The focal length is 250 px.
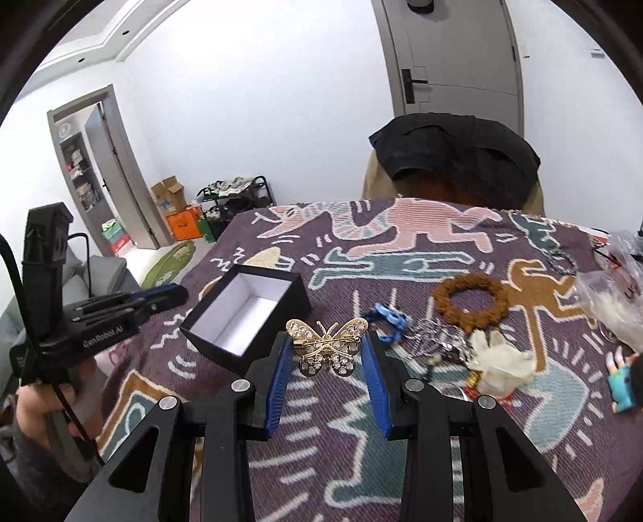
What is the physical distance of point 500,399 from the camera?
0.536 feet

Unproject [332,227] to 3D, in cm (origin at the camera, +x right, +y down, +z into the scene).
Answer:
(1.4, -9.0, 45.0)

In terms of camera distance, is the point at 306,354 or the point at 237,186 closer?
the point at 306,354

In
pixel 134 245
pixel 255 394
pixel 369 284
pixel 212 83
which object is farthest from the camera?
pixel 134 245

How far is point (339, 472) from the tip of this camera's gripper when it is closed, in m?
0.128

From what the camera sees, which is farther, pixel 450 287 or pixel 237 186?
pixel 237 186

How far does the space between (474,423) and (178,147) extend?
2.551m

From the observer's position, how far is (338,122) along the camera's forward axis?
55.25 inches

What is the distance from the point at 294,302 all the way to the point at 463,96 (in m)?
1.609

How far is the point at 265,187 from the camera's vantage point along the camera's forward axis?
1.836m

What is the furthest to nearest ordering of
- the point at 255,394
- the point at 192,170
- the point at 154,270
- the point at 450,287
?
the point at 154,270 → the point at 192,170 → the point at 450,287 → the point at 255,394

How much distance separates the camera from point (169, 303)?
0.180m

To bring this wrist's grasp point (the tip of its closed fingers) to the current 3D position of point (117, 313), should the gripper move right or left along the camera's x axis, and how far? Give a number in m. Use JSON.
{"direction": "left", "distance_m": 0.144}

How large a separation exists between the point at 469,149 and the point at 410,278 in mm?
457

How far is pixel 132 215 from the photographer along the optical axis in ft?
7.325

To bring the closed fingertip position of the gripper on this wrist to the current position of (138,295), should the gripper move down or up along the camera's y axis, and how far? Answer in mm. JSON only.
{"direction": "up", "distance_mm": 19}

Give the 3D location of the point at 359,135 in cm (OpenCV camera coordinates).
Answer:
(22.1, -93.2, 143.2)

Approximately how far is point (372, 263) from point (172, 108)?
234.0 centimetres

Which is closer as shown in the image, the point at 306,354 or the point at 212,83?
the point at 306,354

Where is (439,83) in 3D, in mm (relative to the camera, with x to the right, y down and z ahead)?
(682, -1155, 1026)

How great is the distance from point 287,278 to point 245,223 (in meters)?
0.311

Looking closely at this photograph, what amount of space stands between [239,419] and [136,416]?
28.4cm

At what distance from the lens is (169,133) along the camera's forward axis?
65.82 inches

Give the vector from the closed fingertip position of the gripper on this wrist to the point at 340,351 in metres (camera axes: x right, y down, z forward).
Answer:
(0.006, 0.000, -0.012)

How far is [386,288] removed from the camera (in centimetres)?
30.8

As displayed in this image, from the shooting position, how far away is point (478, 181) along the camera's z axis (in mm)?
504

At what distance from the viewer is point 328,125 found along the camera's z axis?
143.2 cm
